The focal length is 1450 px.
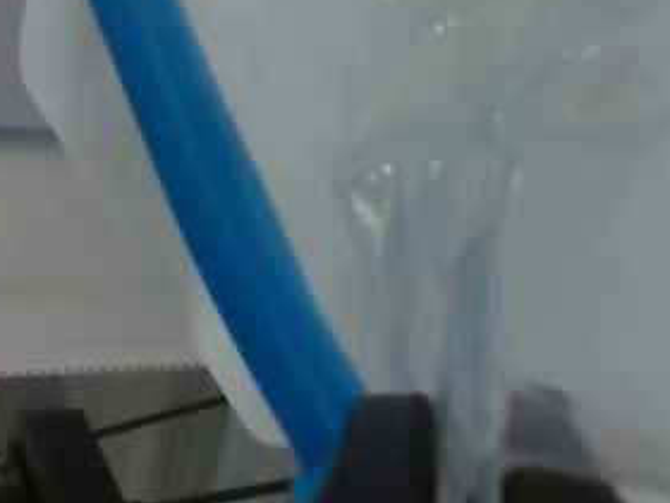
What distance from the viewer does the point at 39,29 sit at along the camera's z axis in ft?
2.705

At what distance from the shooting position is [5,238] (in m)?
1.362

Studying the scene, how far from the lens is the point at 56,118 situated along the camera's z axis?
793 millimetres

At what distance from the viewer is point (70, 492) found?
604 mm

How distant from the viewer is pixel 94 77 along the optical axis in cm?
74.0

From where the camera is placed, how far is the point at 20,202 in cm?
134.6
